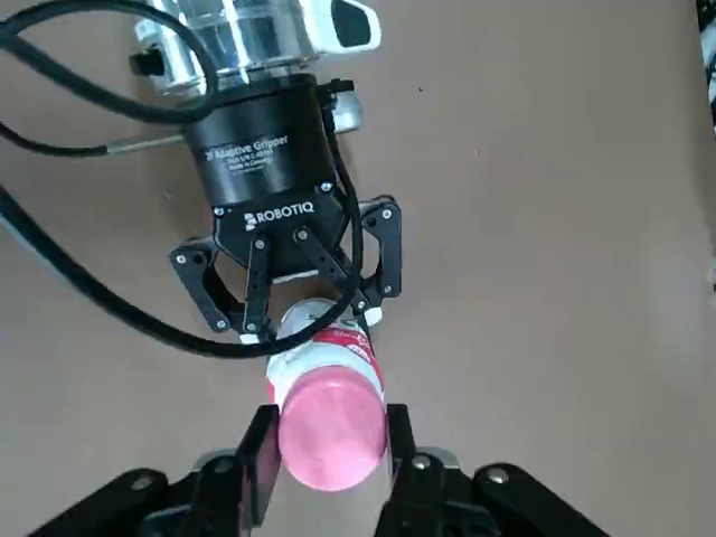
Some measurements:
fingertips → the pink cap near x=331, y=429 (inches)	0.2
